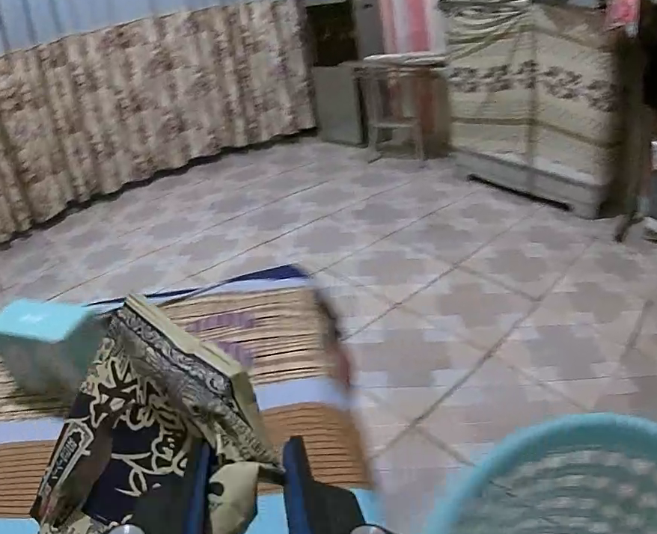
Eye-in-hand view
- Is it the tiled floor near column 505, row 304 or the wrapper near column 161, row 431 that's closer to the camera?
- the wrapper
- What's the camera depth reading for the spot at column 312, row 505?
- 0.084 m
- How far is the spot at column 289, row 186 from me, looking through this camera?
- 2.180 m
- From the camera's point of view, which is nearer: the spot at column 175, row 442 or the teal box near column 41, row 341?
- the spot at column 175, row 442
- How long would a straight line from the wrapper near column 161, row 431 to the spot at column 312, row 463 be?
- 0.155 m
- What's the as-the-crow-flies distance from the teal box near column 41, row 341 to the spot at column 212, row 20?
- 2.609 m
